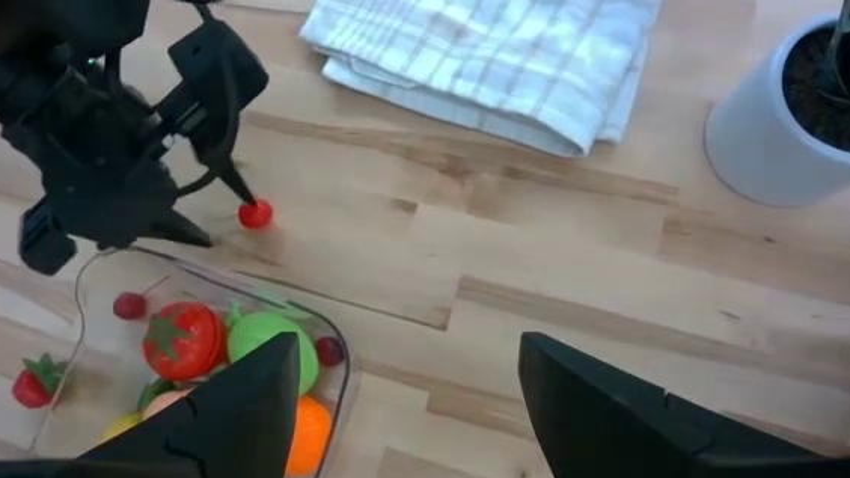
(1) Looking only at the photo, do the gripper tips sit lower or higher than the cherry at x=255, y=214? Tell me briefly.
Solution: In the photo, the gripper tips appear lower than the cherry at x=255, y=214.
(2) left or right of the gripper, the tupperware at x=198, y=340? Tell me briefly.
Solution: Left.
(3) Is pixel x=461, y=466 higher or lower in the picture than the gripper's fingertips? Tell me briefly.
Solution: Pixel x=461, y=466 is lower in the picture.
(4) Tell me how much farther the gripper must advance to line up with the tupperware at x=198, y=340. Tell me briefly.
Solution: Around 7.5 inches to go.
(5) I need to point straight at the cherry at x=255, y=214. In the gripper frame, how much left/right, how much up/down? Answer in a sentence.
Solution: The in-plane displacement from the gripper axis to the cherry at x=255, y=214 amounts to 4.0 inches to the left and 1.4 inches down.
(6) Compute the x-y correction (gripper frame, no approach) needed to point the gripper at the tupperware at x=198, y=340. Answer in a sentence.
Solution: It's 5.0 inches to the left and 4.0 inches down.
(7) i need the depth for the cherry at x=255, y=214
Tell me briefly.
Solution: About 14.5 inches.
